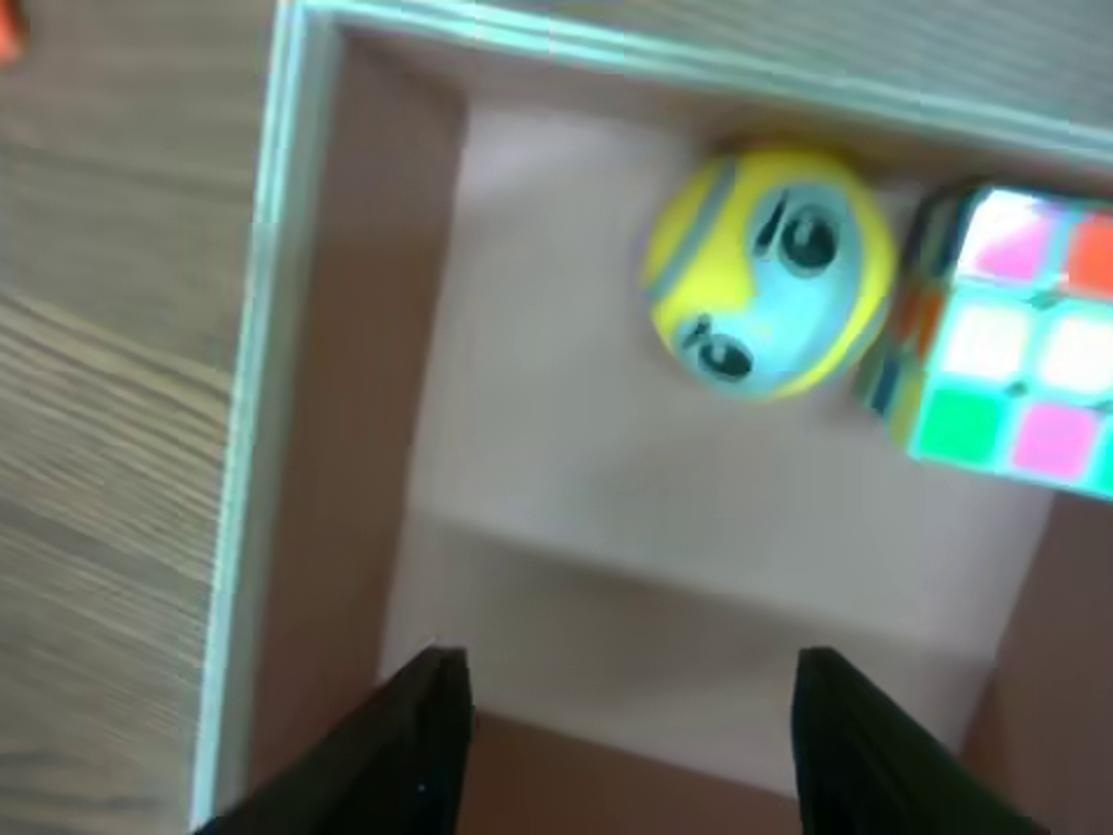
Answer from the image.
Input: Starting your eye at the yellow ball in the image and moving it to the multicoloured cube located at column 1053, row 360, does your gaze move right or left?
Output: right
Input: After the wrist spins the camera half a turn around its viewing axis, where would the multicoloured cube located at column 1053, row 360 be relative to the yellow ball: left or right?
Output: left
